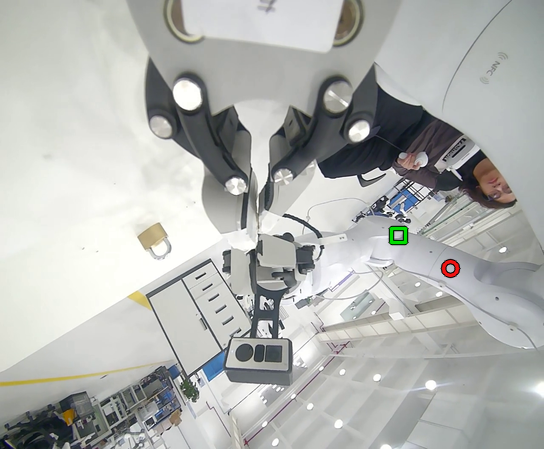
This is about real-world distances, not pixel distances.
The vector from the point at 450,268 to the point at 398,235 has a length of 0.119 meters.
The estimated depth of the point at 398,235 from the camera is 0.458 meters.
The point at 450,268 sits 0.396 meters from the camera.
